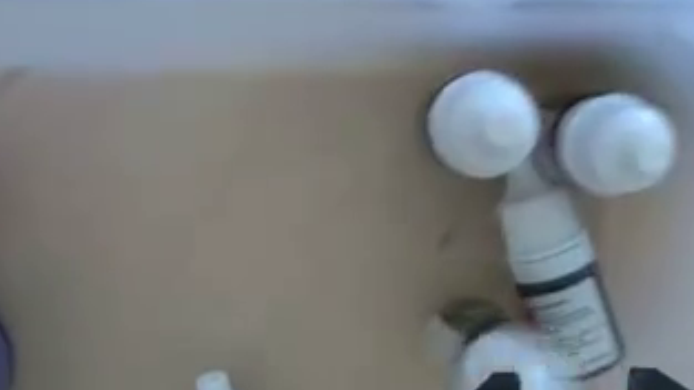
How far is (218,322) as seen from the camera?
0.16 metres

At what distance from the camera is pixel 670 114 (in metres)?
0.15

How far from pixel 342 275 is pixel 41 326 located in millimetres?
63

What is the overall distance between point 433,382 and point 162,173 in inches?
2.92

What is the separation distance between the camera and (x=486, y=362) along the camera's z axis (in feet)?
0.47

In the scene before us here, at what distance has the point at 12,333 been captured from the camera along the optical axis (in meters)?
0.16

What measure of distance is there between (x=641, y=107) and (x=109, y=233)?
10.9 cm

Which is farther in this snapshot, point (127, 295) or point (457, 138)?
point (127, 295)

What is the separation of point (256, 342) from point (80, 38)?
70 millimetres

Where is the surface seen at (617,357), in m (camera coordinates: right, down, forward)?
(0.057, 0.034, 0.142)

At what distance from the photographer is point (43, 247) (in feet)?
0.52

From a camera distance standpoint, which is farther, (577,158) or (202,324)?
(202,324)

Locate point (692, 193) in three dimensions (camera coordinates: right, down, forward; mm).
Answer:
(81, -1, 158)

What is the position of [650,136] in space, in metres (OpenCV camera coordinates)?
(0.050, -0.010, 0.113)

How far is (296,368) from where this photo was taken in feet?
0.54

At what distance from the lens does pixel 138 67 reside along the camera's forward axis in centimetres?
15.5

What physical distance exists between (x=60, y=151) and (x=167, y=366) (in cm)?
4.9

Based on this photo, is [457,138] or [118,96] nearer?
[457,138]

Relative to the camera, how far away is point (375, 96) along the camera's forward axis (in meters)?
0.16

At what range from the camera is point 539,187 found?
0.14 metres

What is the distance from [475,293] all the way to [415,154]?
0.113ft
